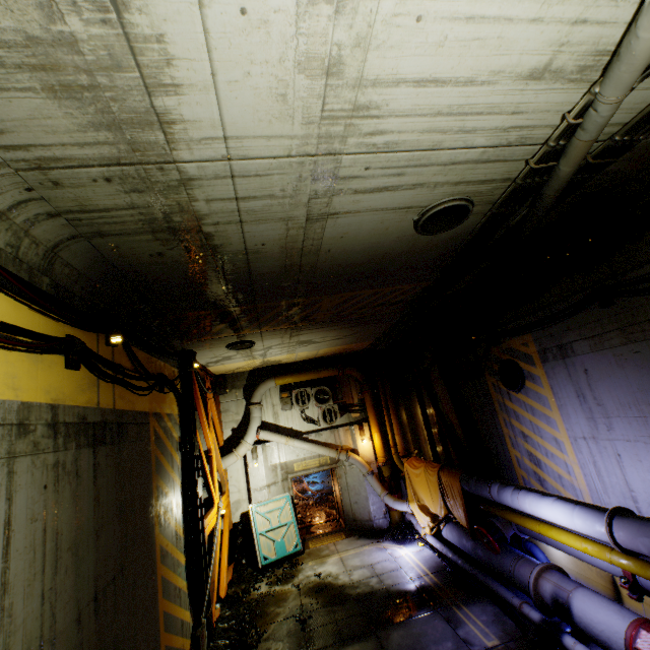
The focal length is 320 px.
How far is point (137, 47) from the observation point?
205 centimetres

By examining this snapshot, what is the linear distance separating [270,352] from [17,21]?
10168 millimetres

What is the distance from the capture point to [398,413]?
13.7 meters

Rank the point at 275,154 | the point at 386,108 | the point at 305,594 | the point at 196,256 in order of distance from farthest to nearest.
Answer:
the point at 305,594
the point at 196,256
the point at 275,154
the point at 386,108

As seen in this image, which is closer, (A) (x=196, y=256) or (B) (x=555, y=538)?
(A) (x=196, y=256)

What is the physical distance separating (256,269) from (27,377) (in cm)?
309

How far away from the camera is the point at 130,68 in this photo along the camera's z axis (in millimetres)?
2152

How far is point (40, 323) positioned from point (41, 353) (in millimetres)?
337

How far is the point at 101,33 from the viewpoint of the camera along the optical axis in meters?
1.94

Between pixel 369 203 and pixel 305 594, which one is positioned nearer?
pixel 369 203

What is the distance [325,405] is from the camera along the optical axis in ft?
45.5

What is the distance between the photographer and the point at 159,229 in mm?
3805

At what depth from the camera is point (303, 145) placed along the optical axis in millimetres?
3035

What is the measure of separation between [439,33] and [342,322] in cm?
744

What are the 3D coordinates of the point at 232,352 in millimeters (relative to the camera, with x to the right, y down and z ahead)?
(-3000, 902, 10492)

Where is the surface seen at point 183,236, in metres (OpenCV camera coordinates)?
(-1.75, -1.10, 4.02)

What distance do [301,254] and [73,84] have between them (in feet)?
10.5

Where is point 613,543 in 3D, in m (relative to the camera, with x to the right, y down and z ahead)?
(4.32, 3.28, 4.86)

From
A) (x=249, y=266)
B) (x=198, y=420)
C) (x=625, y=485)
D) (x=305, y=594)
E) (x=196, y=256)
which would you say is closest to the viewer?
(x=196, y=256)

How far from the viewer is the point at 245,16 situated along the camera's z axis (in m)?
2.00

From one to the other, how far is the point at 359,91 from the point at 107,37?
173 centimetres

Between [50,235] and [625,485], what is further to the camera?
[625,485]

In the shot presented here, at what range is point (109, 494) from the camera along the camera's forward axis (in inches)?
164
